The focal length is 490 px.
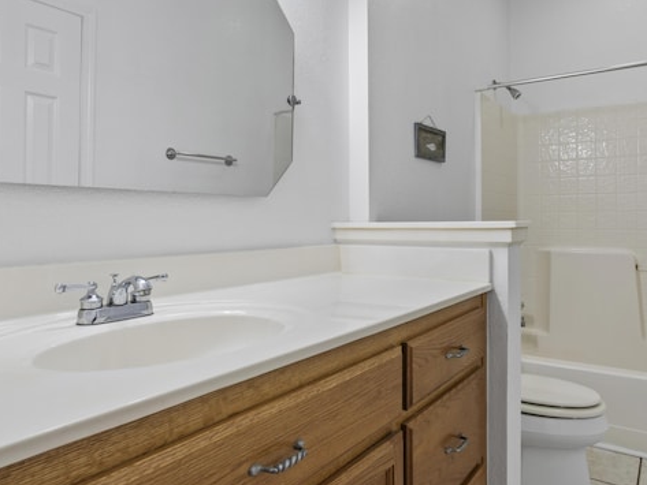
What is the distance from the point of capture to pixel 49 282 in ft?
3.09

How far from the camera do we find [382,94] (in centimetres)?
188

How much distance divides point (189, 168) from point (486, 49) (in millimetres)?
2246

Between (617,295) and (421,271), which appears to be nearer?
(421,271)

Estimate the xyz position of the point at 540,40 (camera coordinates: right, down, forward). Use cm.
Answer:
(140, -130, 304)

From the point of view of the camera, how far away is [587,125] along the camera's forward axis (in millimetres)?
2862

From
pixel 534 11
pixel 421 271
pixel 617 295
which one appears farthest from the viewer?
pixel 534 11

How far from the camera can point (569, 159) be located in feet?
9.56

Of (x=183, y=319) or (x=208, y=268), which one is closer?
(x=183, y=319)

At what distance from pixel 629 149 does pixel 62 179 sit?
289cm

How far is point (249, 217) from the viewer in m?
1.41

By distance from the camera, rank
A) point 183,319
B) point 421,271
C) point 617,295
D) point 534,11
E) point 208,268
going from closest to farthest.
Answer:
point 183,319 → point 208,268 → point 421,271 → point 617,295 → point 534,11

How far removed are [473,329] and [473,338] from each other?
2 centimetres

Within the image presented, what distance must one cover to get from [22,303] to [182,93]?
59 cm

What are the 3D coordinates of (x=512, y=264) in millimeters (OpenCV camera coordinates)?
(538, 62, 1365)

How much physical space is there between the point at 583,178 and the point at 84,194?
2776mm

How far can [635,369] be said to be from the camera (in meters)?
2.45

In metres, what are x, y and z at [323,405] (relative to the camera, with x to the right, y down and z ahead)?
(0.00, 0.24, 0.74)

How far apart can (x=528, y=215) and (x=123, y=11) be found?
266cm

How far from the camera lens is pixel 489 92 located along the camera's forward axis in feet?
9.18

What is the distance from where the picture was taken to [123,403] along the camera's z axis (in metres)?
0.48

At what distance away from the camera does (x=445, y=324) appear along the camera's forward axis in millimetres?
1113

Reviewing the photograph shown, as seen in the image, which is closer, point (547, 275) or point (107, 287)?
point (107, 287)
